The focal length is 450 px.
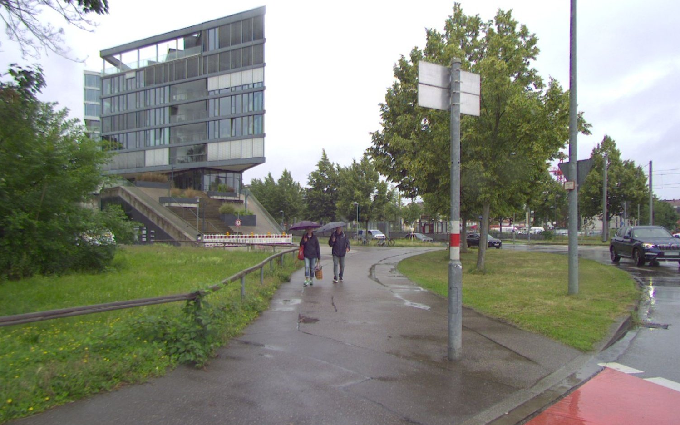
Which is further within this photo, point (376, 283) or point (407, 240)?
point (407, 240)

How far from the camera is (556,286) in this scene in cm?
1168

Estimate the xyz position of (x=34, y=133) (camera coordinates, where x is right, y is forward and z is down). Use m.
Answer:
(-10.43, 15.01, -2.59)

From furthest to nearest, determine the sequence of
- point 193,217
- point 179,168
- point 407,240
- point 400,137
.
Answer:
point 179,168 > point 407,240 > point 193,217 > point 400,137

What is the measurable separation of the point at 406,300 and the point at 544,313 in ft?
8.85

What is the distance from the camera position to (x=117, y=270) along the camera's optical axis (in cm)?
1677

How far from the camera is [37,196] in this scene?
15.0 m

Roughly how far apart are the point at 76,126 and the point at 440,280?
16259 millimetres

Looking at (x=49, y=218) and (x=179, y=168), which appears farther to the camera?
(x=179, y=168)

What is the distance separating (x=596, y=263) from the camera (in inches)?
745

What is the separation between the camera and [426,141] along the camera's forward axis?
17.0m

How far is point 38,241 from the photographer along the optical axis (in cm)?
1426

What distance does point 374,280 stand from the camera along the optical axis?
13.7 meters

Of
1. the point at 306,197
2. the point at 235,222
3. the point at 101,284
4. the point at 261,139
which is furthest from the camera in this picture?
the point at 306,197

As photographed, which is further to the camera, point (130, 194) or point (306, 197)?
point (306, 197)

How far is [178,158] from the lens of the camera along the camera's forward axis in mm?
65848

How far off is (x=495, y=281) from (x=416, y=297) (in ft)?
13.8

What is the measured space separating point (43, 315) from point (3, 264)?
27.7 feet

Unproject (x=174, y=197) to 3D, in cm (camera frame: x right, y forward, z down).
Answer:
(-1808, 4862, -154)

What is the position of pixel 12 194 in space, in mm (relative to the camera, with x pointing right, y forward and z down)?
(-12643, 16859, -664)

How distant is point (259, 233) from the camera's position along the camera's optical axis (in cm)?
4706

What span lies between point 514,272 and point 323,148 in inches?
2176

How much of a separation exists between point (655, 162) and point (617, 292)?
160ft
